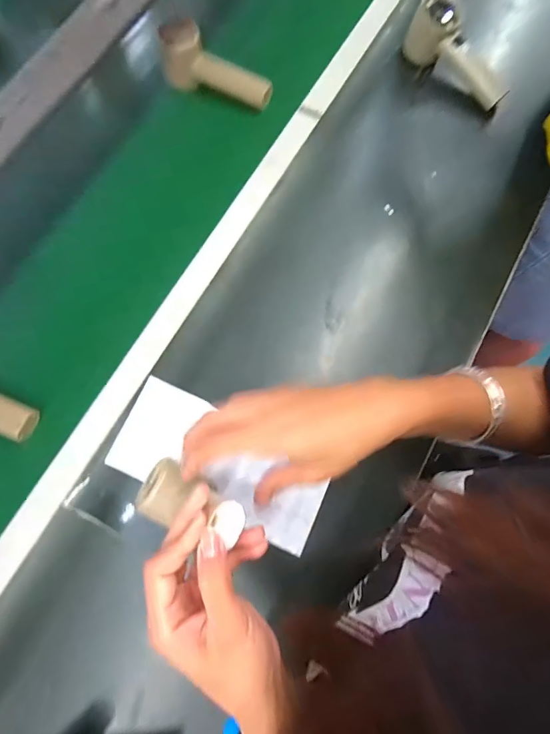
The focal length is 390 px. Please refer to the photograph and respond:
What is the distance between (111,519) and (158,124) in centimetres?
45.7

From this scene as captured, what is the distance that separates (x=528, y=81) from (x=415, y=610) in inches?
29.27

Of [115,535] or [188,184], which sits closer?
[115,535]

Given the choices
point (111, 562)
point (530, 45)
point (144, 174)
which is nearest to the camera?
point (111, 562)

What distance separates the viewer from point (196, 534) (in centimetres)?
24.7

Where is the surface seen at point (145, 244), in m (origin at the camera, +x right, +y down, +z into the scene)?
(-0.164, -0.155, 0.495)

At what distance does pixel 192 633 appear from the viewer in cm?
23.3

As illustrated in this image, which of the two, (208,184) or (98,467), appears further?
(208,184)

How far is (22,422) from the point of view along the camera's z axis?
0.403 metres

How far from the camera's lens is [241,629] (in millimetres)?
231

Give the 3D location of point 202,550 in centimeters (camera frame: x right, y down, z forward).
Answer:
(-4.5, 11.3, 24.1)

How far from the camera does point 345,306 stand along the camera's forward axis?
51.0 centimetres

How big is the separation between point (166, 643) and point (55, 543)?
0.220 metres

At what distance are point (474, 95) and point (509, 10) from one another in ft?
0.767

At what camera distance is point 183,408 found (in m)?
0.424

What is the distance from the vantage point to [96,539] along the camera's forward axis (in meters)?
0.401

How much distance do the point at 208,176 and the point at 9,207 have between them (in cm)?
25.4

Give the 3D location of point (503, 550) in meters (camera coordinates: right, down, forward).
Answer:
(0.119, 0.096, 0.204)

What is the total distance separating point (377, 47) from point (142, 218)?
1.329 feet

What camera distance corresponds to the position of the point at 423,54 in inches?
20.51

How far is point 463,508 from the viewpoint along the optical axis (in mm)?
230

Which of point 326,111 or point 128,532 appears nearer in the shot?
point 128,532

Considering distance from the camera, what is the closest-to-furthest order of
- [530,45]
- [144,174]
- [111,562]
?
[111,562]
[144,174]
[530,45]
